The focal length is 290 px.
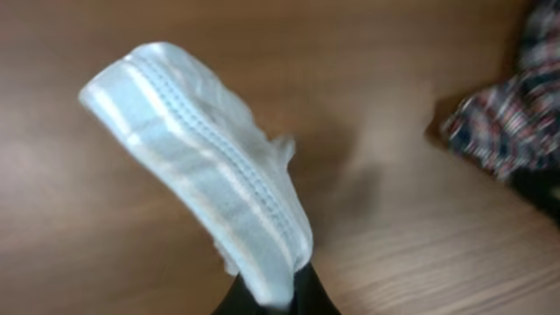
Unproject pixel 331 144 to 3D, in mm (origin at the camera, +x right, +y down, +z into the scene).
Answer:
(62, -17, 353)

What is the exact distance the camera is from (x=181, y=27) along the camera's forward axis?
305 millimetres

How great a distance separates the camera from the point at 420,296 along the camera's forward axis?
1.296ft

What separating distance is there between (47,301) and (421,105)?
1.598 feet

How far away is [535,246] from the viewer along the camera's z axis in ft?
1.462

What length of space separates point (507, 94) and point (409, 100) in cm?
13.7

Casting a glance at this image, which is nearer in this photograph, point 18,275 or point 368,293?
point 18,275

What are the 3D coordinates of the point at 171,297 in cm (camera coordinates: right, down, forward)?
(-12.1, 15.5, 31.3)

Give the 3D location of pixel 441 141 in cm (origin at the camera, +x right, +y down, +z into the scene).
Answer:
(22.4, -2.4, 39.3)

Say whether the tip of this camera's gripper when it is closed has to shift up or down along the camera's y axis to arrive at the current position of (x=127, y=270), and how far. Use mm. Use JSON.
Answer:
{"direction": "down", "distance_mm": 86}

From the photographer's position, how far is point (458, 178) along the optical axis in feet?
1.322

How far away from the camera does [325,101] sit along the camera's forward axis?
34.9 cm

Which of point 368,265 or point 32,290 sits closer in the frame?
point 32,290

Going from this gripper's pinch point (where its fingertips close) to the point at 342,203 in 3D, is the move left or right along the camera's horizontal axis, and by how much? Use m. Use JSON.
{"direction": "right", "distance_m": 0.079}

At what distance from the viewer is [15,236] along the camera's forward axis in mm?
275

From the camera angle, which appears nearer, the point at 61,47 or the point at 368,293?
the point at 61,47

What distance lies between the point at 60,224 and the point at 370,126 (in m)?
0.364

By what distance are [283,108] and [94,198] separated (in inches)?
8.85

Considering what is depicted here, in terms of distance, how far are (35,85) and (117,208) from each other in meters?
0.144

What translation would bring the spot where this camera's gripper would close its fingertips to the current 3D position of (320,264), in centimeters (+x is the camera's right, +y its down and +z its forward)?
(5.1, 10.0, 26.0)

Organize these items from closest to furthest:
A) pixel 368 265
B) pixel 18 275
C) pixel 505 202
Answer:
pixel 18 275 → pixel 368 265 → pixel 505 202

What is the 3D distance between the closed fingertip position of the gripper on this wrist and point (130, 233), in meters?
0.263

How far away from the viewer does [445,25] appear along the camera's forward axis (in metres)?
0.387

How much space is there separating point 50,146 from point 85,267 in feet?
0.419

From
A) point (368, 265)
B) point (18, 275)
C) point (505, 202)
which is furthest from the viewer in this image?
point (505, 202)

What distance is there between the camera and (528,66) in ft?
1.303

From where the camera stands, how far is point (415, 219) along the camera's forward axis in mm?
388
